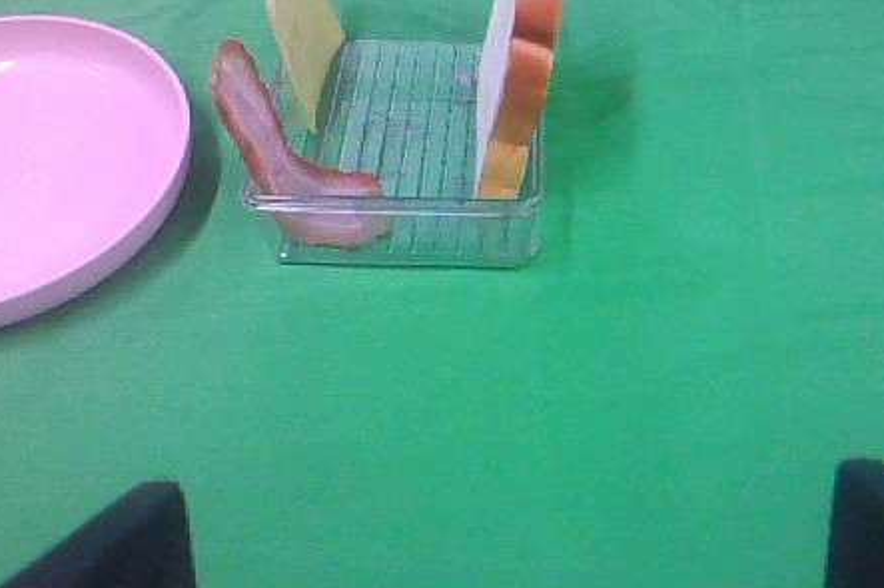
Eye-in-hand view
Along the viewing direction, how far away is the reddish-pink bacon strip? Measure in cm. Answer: 44.6cm
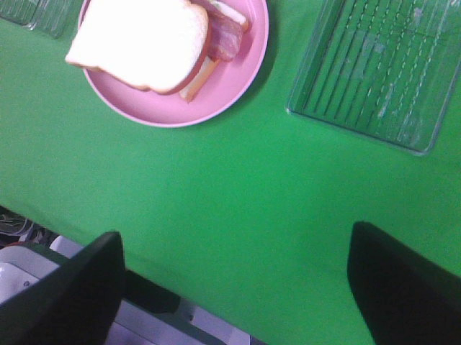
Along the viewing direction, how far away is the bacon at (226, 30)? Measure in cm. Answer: 36.4cm
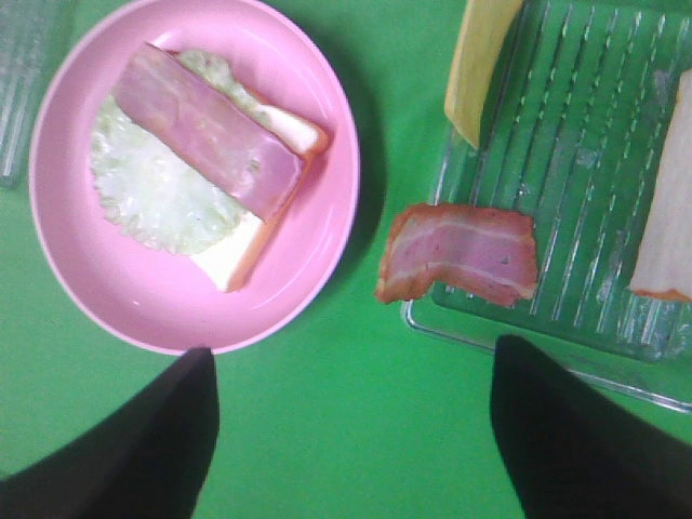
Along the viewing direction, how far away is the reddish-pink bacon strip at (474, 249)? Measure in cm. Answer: 28.8cm
